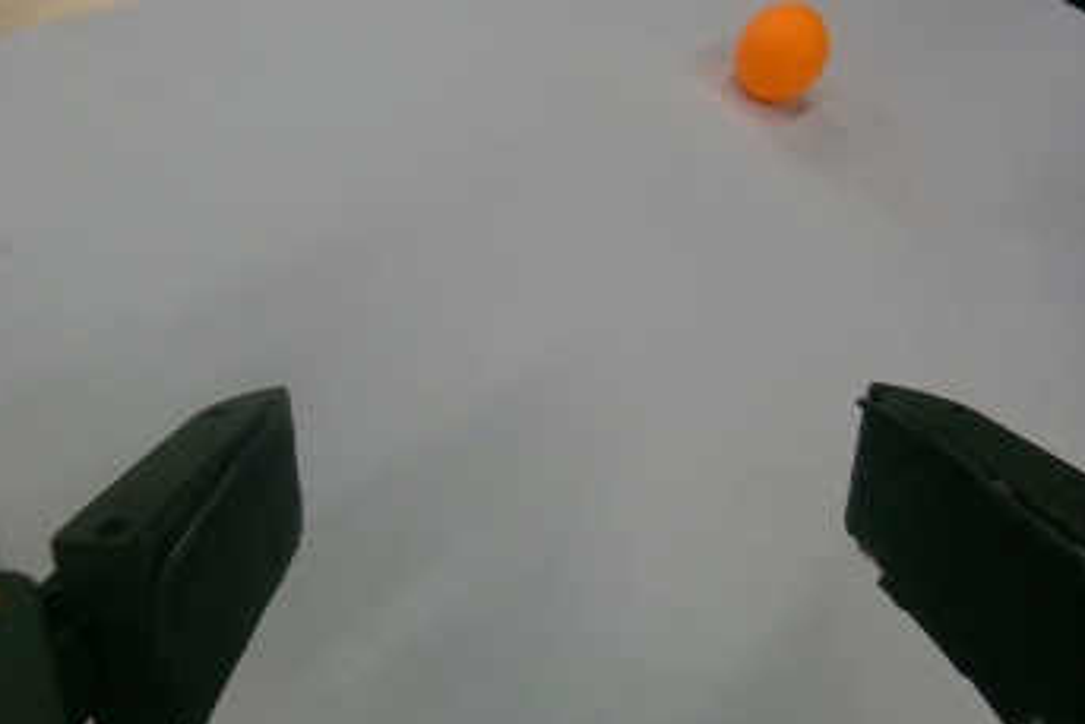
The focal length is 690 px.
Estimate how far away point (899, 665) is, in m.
0.187
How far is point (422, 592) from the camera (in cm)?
18.0
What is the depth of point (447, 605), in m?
0.180
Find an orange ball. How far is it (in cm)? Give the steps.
Location: (782, 39)
Edges: (735, 53), (827, 53)
Size in pixels = 827 - 735 = 92 px
True size: about 3.8 cm
Distance from the camera = focal length * true size / size in pixels = 690 * 3.8 / 92 = 28.5 cm
